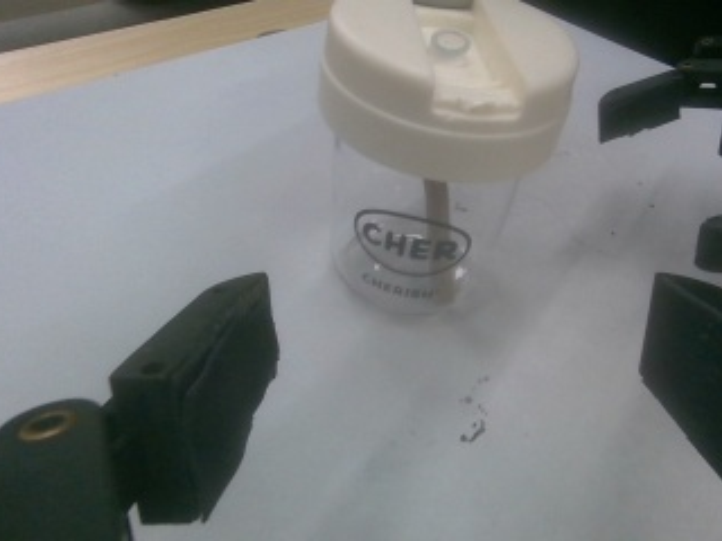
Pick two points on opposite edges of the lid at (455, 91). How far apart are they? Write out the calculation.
Real span ≈ 7.3 cm
Endpoints: (321, 91), (569, 91)
Span in the image = 569 - 321 = 248 px
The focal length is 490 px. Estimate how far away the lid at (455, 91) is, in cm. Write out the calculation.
Depth = focal length · real span / span in the image = 490 · 7.3 / 248 = 14.4 cm
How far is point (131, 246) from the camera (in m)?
0.221
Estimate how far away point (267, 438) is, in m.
0.174
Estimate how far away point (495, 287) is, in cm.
23.9
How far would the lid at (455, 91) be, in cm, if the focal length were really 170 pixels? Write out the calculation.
Depth = focal length · real span / span in the image = 170 · 7.3 / 248 = 5.0 cm
